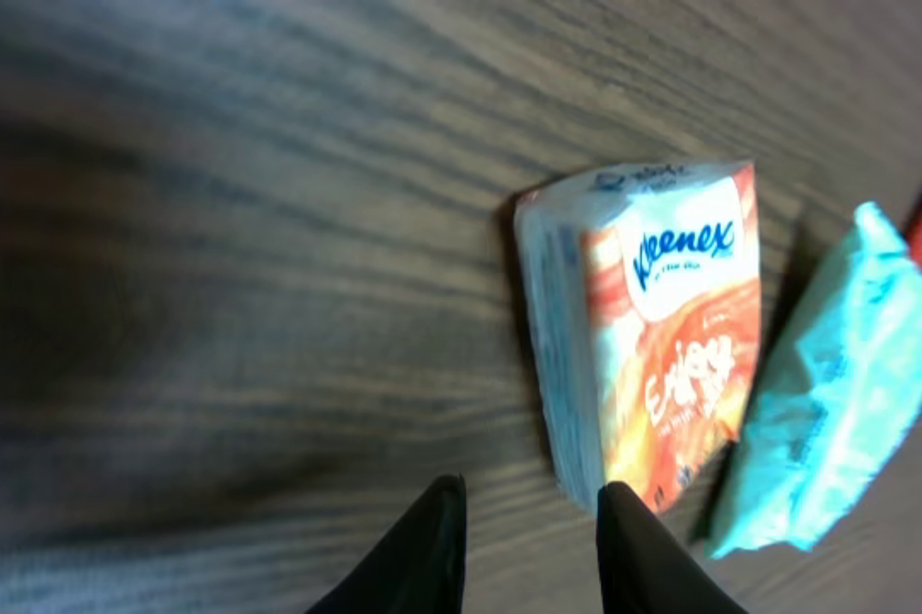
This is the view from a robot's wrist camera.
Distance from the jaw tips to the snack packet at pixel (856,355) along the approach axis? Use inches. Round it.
approximately 4 in

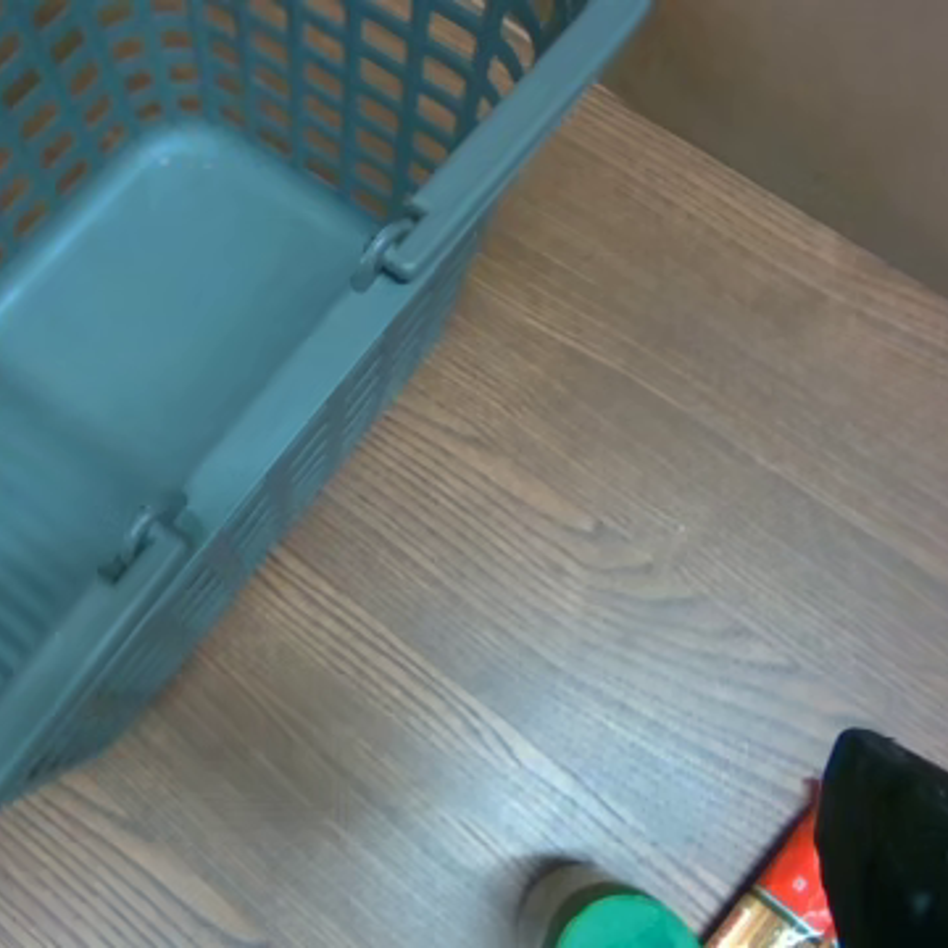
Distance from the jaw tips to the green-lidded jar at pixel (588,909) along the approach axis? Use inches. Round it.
approximately 7 in

